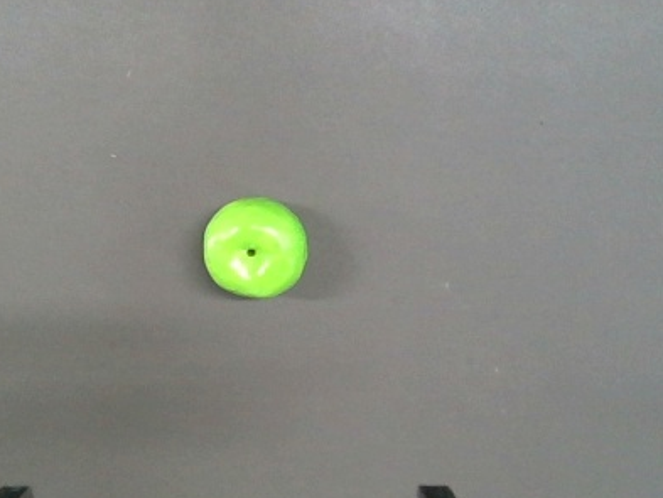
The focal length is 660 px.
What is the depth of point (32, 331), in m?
0.565
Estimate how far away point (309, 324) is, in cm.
55.3
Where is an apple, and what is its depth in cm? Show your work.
Pixel: (253, 238)
Endpoints: (204, 248), (306, 248)
Apparent size = 306 - 204 = 102 px
Real size ≈ 7.5 cm
Distance from the camera = focal length * real size / apparent size = 660 * 7.5 / 102 = 48.5 cm
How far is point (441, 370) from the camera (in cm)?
55.6
